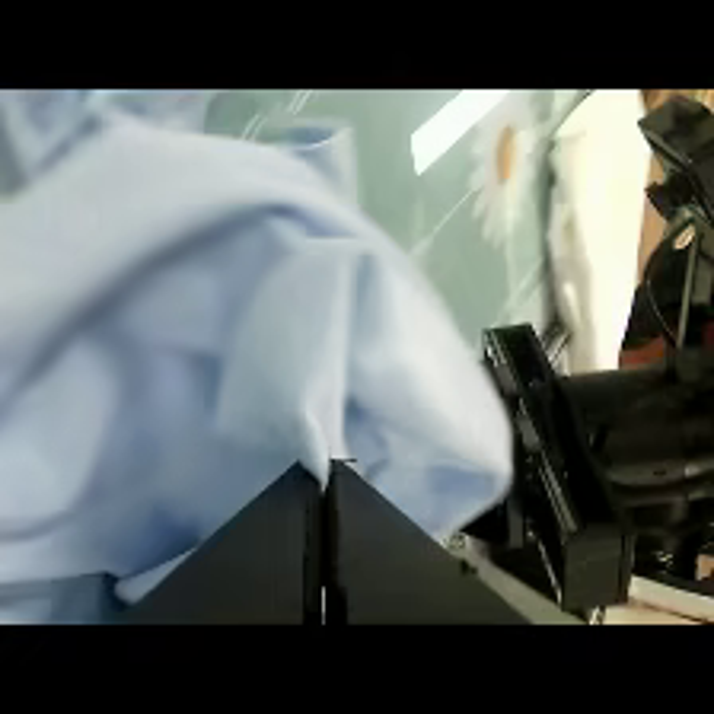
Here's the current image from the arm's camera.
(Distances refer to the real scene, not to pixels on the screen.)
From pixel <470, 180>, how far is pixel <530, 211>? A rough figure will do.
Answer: About 11 cm, straight-line.
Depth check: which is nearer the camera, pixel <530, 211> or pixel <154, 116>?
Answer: Pixel <154, 116> is nearer.
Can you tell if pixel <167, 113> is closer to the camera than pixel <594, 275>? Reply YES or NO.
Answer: YES
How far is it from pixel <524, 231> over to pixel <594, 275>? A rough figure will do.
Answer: About 11 cm.
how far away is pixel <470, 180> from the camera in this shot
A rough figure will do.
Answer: Looks like 49 cm.
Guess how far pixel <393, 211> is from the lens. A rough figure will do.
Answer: Close to 42 cm.
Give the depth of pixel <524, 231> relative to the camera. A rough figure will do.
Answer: That's 58 cm.
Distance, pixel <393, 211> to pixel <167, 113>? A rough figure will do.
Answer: Estimated: 17 cm.
